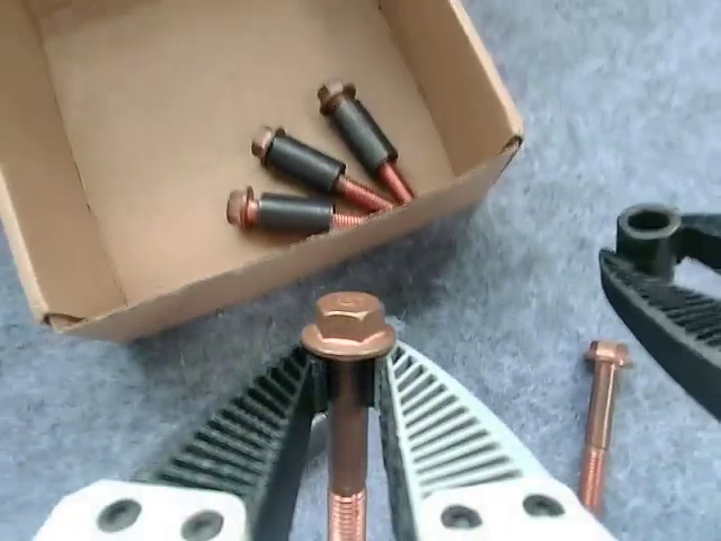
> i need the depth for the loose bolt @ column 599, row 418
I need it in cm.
22.2 cm.
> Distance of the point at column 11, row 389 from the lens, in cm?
23.0 cm.
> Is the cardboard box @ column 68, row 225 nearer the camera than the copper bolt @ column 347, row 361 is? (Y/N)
N.
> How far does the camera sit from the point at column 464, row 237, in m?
0.251 m.
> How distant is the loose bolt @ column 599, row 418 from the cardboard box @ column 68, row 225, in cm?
24.3 cm.
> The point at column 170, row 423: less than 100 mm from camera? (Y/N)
N.
